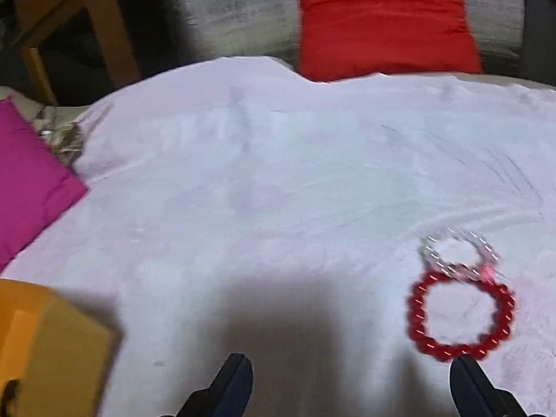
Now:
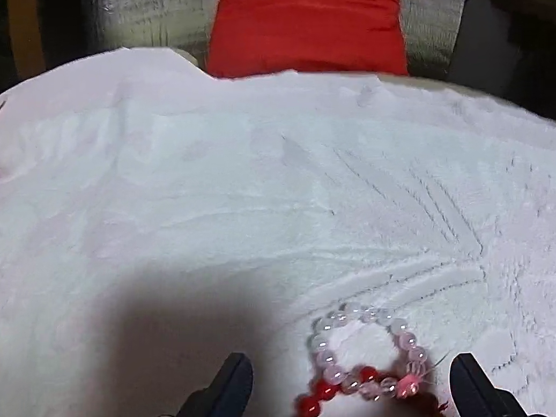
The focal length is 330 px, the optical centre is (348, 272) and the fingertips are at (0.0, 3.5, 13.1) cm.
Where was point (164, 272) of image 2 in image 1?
[310, 215]
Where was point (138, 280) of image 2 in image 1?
[290, 220]
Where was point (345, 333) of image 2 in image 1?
[444, 246]
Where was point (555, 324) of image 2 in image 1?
out of view
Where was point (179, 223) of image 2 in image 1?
[315, 184]
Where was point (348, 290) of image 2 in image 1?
[445, 222]
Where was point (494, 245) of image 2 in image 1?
[551, 200]
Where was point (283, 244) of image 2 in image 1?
[398, 196]
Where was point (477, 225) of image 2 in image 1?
[539, 186]
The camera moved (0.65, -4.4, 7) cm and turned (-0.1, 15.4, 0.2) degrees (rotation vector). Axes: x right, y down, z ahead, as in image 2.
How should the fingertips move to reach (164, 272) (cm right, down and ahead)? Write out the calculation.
In image 1: (310, 215)
Lens distortion: noticeable, but triangulation still works here
With the camera's turn undone = (310, 215) rotated by (0.1, -15.4, -0.2) degrees = (215, 211)
Shift in y = 211 - 272 = -61 px
Pixels from centre = 211 - 272 = -61 px
Depth = (focal length * move down - pixels from centre * move ahead) / shift = (330 * (-4.4) - (-61) * 7) / (-61) = (-1452 - (-427)) / (-61) = -1025 / (-61) = 16.8 cm
Right of the camera: about -10.6 cm
Down from the camera: about 0.0 cm
From the fingertips = (right, down, depth) - fingertips = (-10.6, 0.0, 16.8) - (0.0, 3.5, 13.1) = (-10.6, -3.5, 3.7) cm
Would the fingertips close on that exact spot? no
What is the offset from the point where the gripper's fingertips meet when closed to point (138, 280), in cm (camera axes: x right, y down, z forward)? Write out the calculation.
In image 1: (290, 220)
Lens distortion: noticeable, but triangulation still works here
With the camera's turn undone = (290, 220) rotated by (0.1, -15.4, -0.2) degrees = (191, 215)
Shift in y = 215 - 280 = -65 px
Pixels from centre = 215 - 272 = -57 px
Depth = (focal length * move down - pixels from centre * move ahead) / shift = (330 * (-4.4) - (-57) * 7) / (-65) = (-1452 - (-399)) / (-65) = -1053 / (-65) = 16.2 cm
Right of the camera: about -12.0 cm
Down from the camera: about 0.5 cm
From the fingertips = (right, down, depth) - fingertips = (-12.0, 0.5, 16.2) - (0.0, 3.5, 13.1) = (-12.0, -3.0, 3.1) cm
Would the fingertips close on that exact spot? no
